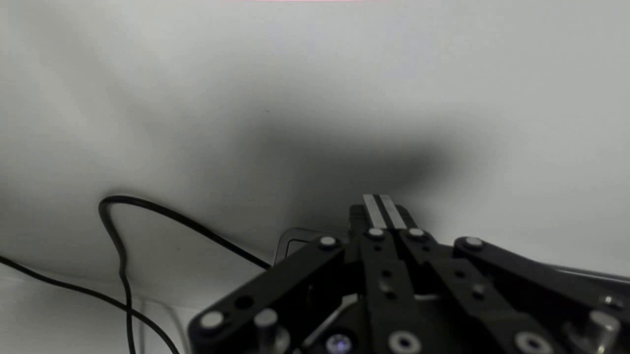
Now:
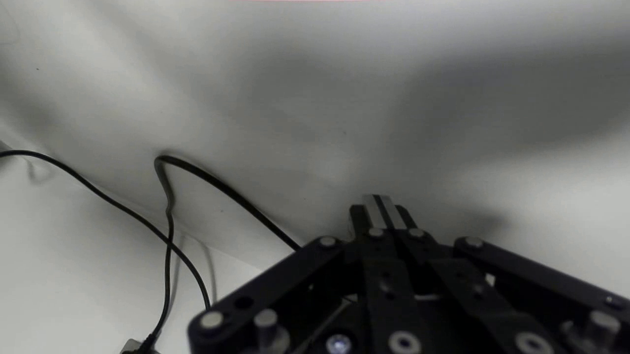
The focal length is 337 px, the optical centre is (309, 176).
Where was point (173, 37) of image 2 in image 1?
[100, 59]
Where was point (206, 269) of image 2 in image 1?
[173, 328]
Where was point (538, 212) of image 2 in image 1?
[433, 140]
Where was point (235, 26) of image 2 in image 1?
[152, 35]
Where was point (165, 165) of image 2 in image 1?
[111, 209]
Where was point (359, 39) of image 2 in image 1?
[252, 19]
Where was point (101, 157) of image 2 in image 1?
[40, 226]
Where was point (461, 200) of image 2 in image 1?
[376, 150]
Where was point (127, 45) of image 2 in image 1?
[57, 81]
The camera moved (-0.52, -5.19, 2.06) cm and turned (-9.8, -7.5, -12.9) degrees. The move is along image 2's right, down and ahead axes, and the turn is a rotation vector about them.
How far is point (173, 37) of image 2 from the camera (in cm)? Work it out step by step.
Match in image 1: (100, 59)
Lens distortion: small
Corrected for the turn = (100, 59) rotated by (9.8, 7.5, 12.9) degrees = (179, -41)
Disparity in y = -41 - 37 = -78 px
Pixels from centre = -41 - 176 = -217 px
Depth = (focal length × move down - pixels from centre × move ahead) / disparity = (337 × (-5.19) - (-217) × 2.06) / (-78) = (-1749.03 - (-447.02)) / (-78) = -1302.01 / (-78) = 16.7 cm
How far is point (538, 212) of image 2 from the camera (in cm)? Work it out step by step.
Match in image 1: (433, 140)
Lens distortion: small
Corrected for the turn = (433, 140) rotated by (9.8, 7.5, 12.9) degrees = (502, 113)
Disparity in y = 113 - 212 = -99 px
Pixels from centre = 113 - 176 = -63 px
Depth = (focal length × move down - pixels from centre × move ahead) / disparity = (337 × (-5.19) - (-63) × 2.06) / (-99) = (-1749.03 - (-129.78)) / (-99) = -1619.25 / (-99) = 16.4 cm
